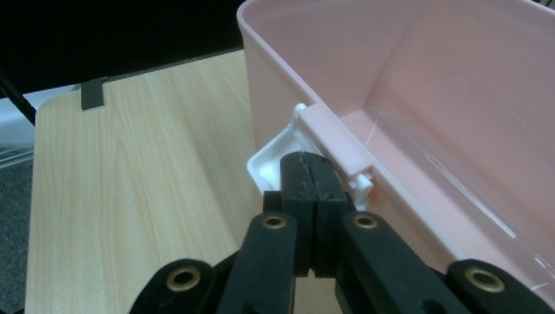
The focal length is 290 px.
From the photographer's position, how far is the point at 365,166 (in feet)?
0.284

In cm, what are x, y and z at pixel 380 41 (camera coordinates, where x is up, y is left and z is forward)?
(9.2, -8.2, 22.5)

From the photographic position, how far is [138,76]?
31.7cm

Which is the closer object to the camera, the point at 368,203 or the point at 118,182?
the point at 368,203

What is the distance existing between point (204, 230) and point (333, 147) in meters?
0.148

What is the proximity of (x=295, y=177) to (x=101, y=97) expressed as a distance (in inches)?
11.52

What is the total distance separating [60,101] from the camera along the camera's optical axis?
0.290 metres

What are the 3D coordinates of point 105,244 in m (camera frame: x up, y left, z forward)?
(-0.062, 0.122, 0.200)

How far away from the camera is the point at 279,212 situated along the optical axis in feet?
0.235

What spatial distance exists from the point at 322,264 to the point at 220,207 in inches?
6.08

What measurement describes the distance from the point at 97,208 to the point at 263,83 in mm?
169

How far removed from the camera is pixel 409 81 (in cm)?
25.1

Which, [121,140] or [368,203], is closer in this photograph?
[368,203]

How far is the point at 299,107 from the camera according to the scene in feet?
0.318

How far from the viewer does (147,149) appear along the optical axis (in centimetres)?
25.4

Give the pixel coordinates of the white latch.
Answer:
(275, 157)

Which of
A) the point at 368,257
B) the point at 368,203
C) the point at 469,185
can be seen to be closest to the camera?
the point at 368,257

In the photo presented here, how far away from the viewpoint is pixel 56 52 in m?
0.389
